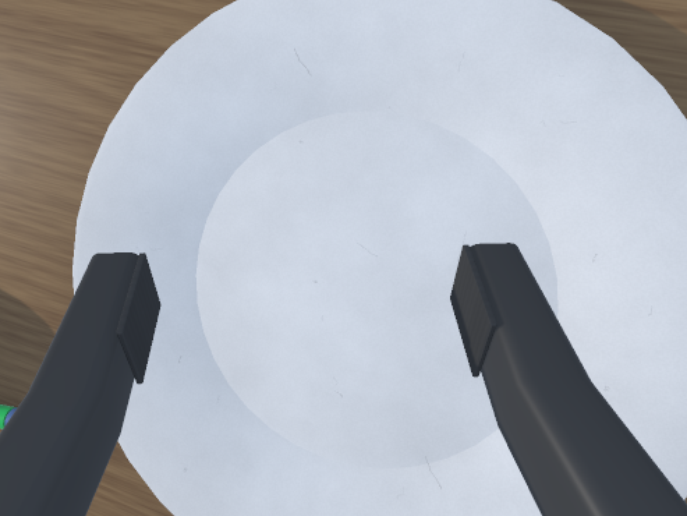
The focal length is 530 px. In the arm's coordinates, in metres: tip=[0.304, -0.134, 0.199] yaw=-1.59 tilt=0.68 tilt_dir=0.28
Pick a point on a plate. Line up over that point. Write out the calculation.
Plate: at (357, 225)
Going straight down, the gripper lands at: (364, 220)
Error right in the image ≈ -0.003 m
Error up in the image ≈ -0.002 m
Image right, in the arm's axes = (cos(yaw), sin(yaw)) = (cos(-1.59), sin(-1.59)) = (-0.019, -1.000)
Image up, in the arm's axes = (-sin(yaw), cos(yaw)) = (1.000, -0.019)
Move = error right · image right + error up · image up = -0.003 · (-0.019, -1.000) + (-0.002) · (1.000, -0.019) = (-0.002, 0.003) m
Target = tip + move = (0.304, -0.134) + (-0.002, 0.003) = (0.302, -0.131) m
Length of the move = √((-0.002)² + 0.003²) = 0.004 m
Lined up before moving (within 0.02 m)? 0.004 < 0.02, so yes
